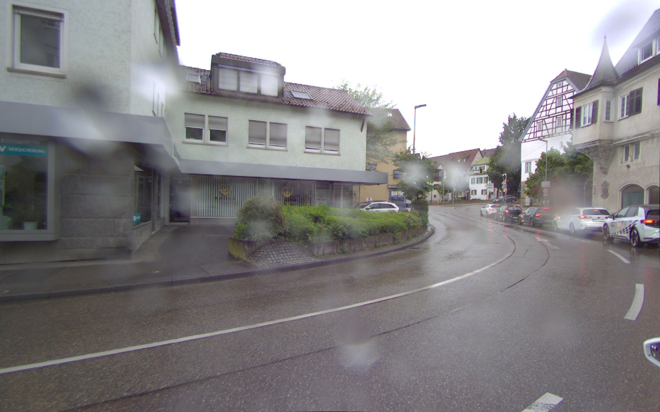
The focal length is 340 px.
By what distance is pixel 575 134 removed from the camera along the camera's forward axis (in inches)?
973

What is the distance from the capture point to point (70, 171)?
8.35m

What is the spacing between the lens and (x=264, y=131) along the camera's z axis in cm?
1911

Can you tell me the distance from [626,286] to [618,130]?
2112 centimetres

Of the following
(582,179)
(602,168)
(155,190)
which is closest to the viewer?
(155,190)

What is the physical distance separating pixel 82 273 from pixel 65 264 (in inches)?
39.2

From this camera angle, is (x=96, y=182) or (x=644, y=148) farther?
(x=644, y=148)

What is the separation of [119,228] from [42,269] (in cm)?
178

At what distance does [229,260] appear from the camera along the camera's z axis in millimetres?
9253

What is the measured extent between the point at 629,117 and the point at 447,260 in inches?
795

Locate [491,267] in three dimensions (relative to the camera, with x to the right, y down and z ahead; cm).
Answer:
(404, 144, 860)

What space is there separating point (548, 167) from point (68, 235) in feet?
158

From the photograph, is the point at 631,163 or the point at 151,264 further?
the point at 631,163

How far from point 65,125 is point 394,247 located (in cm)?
1051

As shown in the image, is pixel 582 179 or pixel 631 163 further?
pixel 582 179

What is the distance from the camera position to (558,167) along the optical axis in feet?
115

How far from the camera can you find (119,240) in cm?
879

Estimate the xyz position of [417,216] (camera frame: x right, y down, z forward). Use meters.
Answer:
(4.40, 0.41, 17.64)

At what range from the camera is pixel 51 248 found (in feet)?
27.1

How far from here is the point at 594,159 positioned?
24218 mm

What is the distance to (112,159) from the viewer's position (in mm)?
8675

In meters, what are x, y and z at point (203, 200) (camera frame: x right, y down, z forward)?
(-6.90, -0.41, 18.08)

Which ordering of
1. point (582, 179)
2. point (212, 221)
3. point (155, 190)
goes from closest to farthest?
point (155, 190) → point (212, 221) → point (582, 179)
